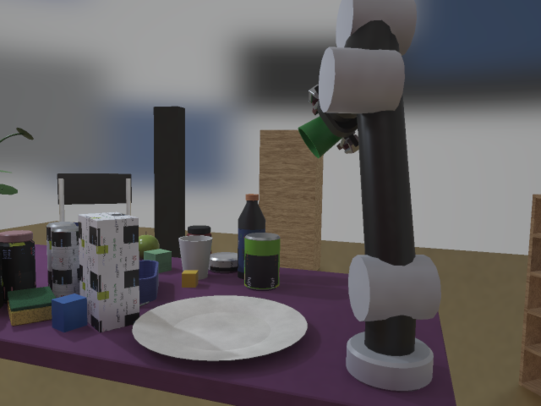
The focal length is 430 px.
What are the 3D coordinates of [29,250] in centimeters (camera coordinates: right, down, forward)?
(-43.7, 8.7, 78.4)

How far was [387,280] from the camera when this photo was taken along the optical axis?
500 mm

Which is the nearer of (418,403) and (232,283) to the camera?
(418,403)

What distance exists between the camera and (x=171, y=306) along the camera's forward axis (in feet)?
2.422

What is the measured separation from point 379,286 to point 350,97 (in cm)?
22.7

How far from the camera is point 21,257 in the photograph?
773 mm

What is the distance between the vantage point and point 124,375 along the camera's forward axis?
564 millimetres

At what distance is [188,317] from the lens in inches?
28.16

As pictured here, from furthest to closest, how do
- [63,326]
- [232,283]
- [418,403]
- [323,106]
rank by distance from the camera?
[232,283] > [63,326] > [323,106] > [418,403]

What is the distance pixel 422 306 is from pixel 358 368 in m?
0.106

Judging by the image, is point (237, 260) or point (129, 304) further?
point (237, 260)

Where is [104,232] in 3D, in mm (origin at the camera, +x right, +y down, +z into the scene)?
(-249, 44, 648)

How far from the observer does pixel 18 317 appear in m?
0.676

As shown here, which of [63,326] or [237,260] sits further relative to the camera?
[237,260]

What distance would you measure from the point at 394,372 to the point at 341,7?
48.4 centimetres

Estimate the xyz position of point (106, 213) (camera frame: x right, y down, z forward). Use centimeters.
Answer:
(-27.4, 1.8, 72.5)

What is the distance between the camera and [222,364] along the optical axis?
1.845 ft

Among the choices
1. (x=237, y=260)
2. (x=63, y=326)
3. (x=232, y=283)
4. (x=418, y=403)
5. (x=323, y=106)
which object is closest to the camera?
(x=418, y=403)

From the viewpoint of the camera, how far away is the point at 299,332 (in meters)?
0.632

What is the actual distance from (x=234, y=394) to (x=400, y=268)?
0.248 m

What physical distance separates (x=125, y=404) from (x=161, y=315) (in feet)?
3.918

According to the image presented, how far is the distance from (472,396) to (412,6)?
1.716 meters

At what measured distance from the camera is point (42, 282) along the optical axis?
3.019 ft
